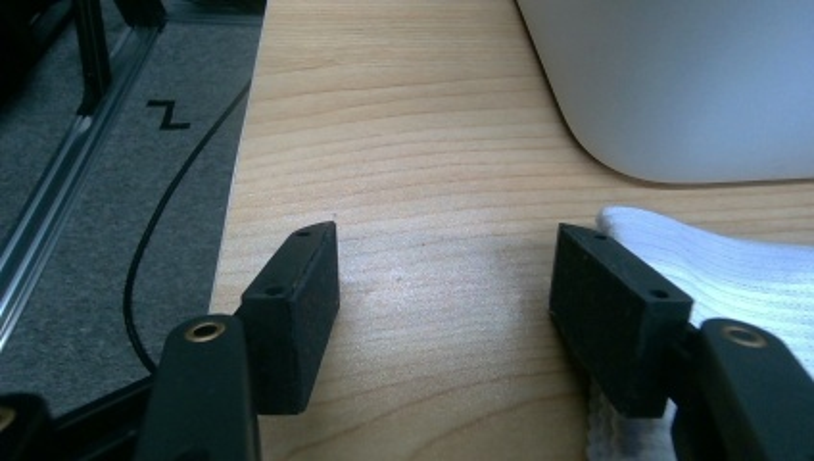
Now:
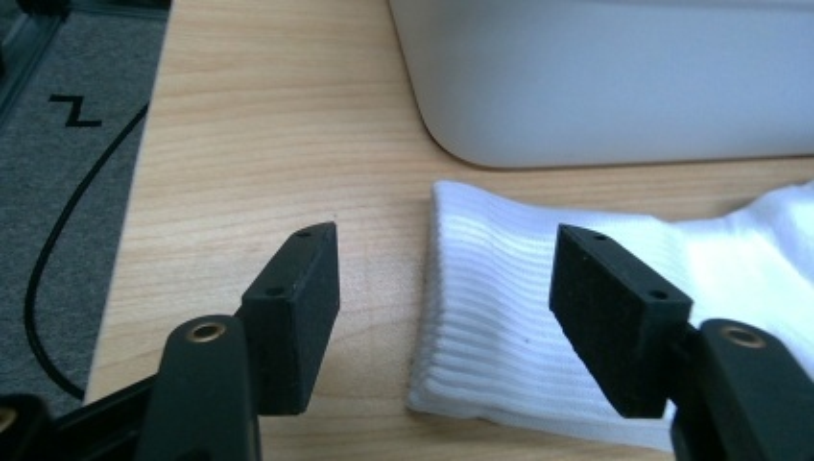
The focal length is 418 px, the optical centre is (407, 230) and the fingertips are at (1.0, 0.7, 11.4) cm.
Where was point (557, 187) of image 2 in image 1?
[751, 209]
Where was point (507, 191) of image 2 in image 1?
[684, 214]
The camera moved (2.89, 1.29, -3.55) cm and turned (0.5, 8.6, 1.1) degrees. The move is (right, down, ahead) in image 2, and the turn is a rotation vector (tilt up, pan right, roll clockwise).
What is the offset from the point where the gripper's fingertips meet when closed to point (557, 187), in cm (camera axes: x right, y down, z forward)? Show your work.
Same point in image 1: (751, 209)
Lens distortion: small
Without the rotation = (751, 209) rotated by (-0.5, -8.6, -1.1) degrees = (656, 209)
Shift in x = 656 − 557 = 99 px
Pixels from centre = 656 − 407 = 249 px
Depth = (focal length × move right − pixels from centre × move ahead) ÷ shift = (418 × 2.89 − 249 × (-3.55)) ÷ 99 = (1208.02 − (-883.95)) ÷ 99 = 2091.97 ÷ 99 = 21.1 cm
Right of the camera = (x − centre x) × depth ÷ focal length = (557 − 407) × 21.1 ÷ 418 = 7.6 cm
Down from the camera = (y − centre y) × depth ÷ focal length = (187 − 230) × 21.1 ÷ 418 = -2.2 cm
From the fingertips = (right, down, depth) − fingertips = (7.6, -2.2, 21.1) − (1.0, 0.7, 11.4) = (6.6, -2.9, 9.7) cm
Is that point where the fingertips would close? no
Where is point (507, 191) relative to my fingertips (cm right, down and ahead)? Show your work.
Same point in image 1: (684, 214)
Lens distortion: small
Without the rotation = (684, 214) rotated by (-0.5, -8.6, -1.1) degrees = (601, 214)
Shift in x = 601 − 507 = 94 px
Pixels from centre = 601 − 407 = 194 px
Depth = (focal length × move right − pixels from centre × move ahead) ÷ shift = (418 × 2.89 − 194 × (-3.55)) ÷ 94 = (1208.02 − (-688.7)) ÷ 94 = 1896.72 ÷ 94 = 20.2 cm
Right of the camera = (x − centre x) × depth ÷ focal length = (507 − 407) × 20.2 ÷ 418 = 4.8 cm
Down from the camera = (y − centre y) × depth ÷ focal length = (191 − 230) × 20.2 ÷ 418 = -1.9 cm
From the fingertips = (right, down, depth) − fingertips = (4.8, -1.9, 20.2) − (1.0, 0.7, 11.4) = (3.8, -2.6, 8.8) cm
Is that point where the fingertips would close? no
